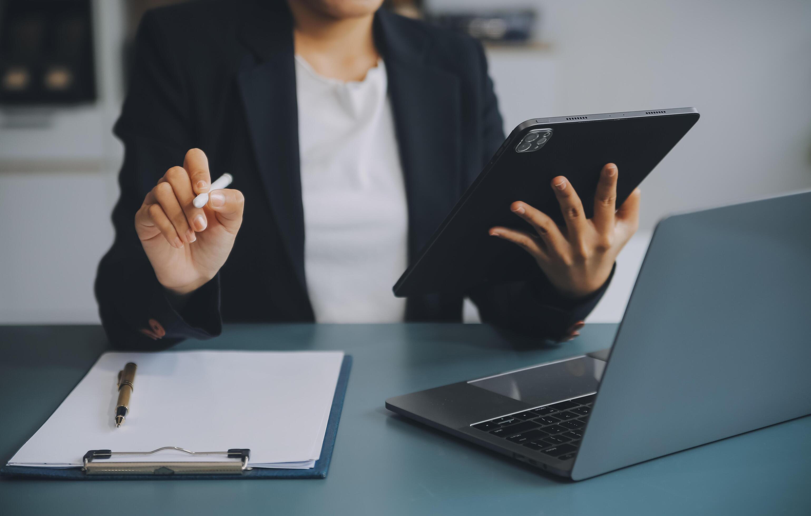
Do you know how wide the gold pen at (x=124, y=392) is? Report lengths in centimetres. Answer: Roughly 1.1cm.
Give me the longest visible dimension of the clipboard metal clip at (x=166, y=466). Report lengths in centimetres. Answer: Around 11.3cm, longest side.
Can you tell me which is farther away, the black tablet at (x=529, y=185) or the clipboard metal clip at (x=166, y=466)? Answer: The farther one is the black tablet.
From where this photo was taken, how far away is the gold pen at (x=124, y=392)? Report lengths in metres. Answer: Approximately 0.784m.
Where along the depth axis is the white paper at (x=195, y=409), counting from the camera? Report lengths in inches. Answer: Roughly 30.5in from the viewpoint.
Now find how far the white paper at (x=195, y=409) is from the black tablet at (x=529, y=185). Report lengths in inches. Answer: Approximately 13.1in.
